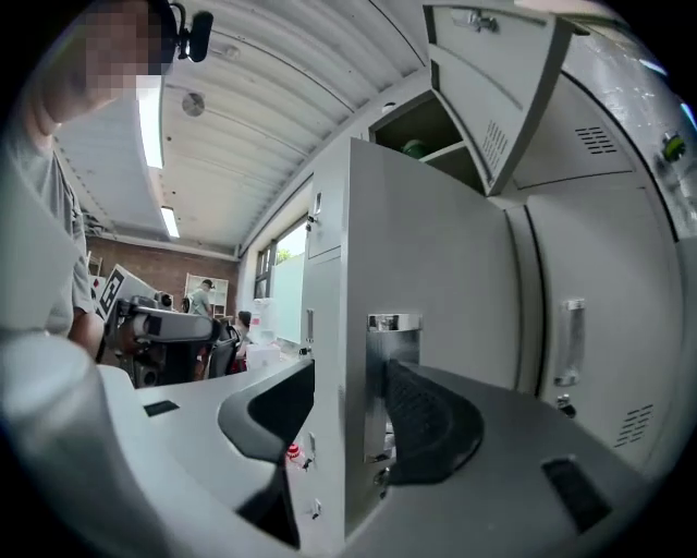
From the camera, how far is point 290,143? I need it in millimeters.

Point 290,143 sits about 1403 mm away.

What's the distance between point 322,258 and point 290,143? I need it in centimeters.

It comes to 174.3 cm.

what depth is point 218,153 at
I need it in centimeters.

I'd estimate 131.1 cm.

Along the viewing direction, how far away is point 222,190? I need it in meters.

Somewhere near 1.937 m.

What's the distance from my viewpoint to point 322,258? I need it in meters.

That's 0.511 m.

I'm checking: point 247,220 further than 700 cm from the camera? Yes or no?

No.

